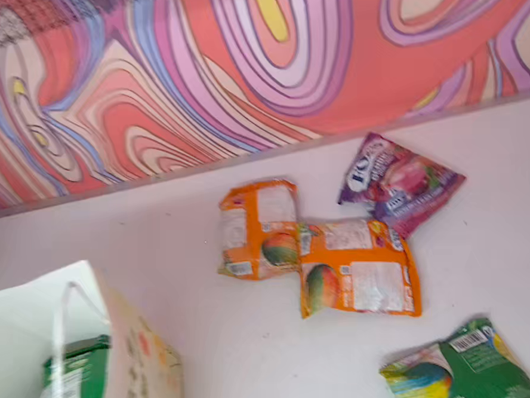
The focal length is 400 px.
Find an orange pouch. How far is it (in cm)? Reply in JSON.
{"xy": [359, 269], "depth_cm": 50.9}
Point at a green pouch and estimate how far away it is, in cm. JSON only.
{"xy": [466, 372], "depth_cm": 41.5}
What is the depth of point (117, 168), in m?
0.812
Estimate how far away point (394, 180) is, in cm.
55.5
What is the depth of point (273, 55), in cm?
61.5
